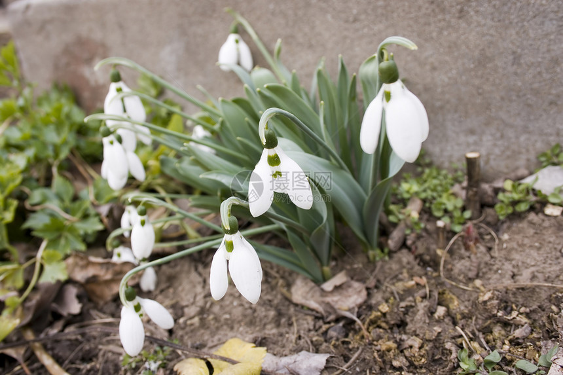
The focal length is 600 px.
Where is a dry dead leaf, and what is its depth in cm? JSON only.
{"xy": [328, 299], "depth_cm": 24.7}
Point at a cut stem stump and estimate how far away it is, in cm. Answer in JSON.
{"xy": [473, 184], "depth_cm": 25.7}
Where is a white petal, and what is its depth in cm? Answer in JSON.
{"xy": [403, 126], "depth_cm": 18.1}
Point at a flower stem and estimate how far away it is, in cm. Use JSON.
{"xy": [183, 254], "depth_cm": 22.1}
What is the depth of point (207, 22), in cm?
33.2
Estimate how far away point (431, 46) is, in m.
0.268
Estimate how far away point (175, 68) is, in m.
0.357
